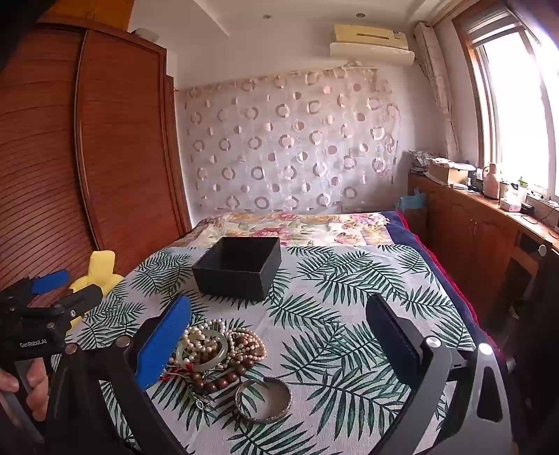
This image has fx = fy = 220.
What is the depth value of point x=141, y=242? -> ~1.06 metres
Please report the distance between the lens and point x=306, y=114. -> ~1.88 metres
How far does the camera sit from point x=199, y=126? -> ~2.04 metres
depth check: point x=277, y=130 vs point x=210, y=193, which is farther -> Point x=210, y=193
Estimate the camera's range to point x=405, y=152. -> ~1.85 metres
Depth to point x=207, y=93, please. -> ~1.88 metres
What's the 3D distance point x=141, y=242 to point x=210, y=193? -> ~1.38 metres
